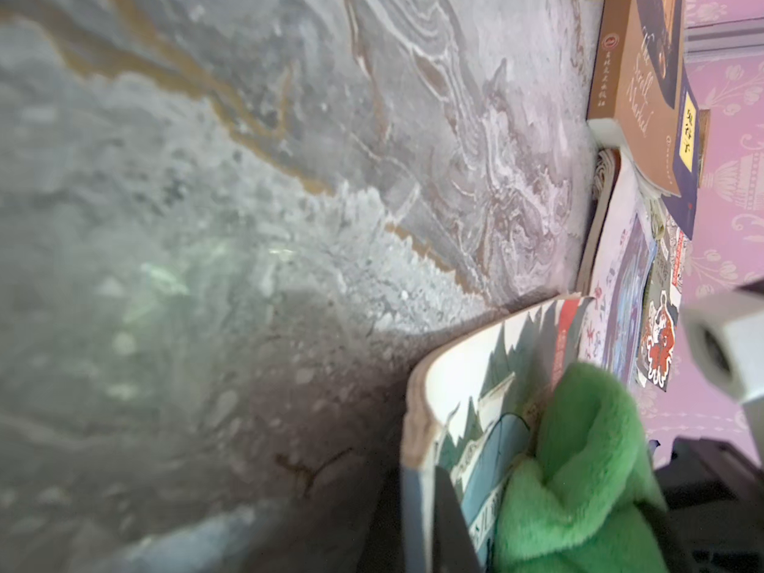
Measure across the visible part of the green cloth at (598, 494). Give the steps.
Real span ~ 6.3 cm
Endpoints: (504, 494), (661, 494)
Span in pixels = 661 - 504 = 157 px
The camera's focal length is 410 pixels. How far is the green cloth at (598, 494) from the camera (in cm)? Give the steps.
Depth = focal length * real span / span in pixels = 410 * 6.3 / 157 = 16.5 cm
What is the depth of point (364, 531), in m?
0.097
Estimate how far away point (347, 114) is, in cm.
7.8
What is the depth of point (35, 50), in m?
0.042
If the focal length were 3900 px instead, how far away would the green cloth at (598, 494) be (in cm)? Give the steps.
Depth = focal length * real span / span in pixels = 3900 * 6.3 / 157 = 156.5 cm
